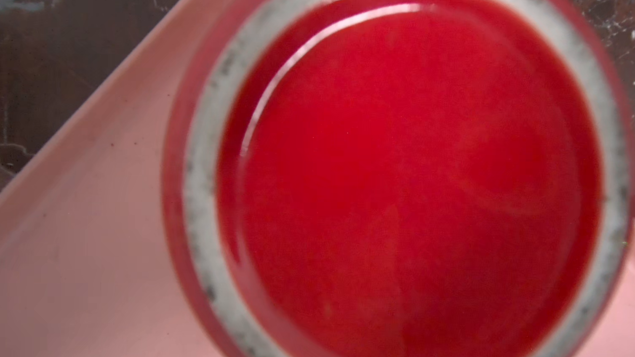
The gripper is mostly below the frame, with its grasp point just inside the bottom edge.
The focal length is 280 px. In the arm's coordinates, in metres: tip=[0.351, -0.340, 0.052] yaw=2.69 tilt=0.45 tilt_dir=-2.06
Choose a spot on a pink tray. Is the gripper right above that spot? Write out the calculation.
Pink tray: pixel (84, 352)
Where the gripper would land: (351, 299)
Offset right in the picture ≈ -0.122 m
Offset up in the picture ≈ -0.020 m
Picture right, in the arm's axes = (cos(yaw), sin(yaw)) = (cos(2.69), sin(2.69)) = (-0.900, 0.436)
Picture up, in the arm's axes = (-sin(yaw), cos(yaw)) = (-0.436, -0.900)
Move = offset right × picture right + offset up × picture up = -0.122 × (-0.900, 0.436) + (-0.020) × (-0.436, -0.900) = (0.119, -0.035) m
Goal = tip + move = (0.351, -0.340) + (0.119, -0.035) = (0.470, -0.375) m
Distance to move = √(0.119² + (-0.035)²) = 0.124 m
Lined up (within 0.02 m)? 0.124 ≥ 0.02, so no
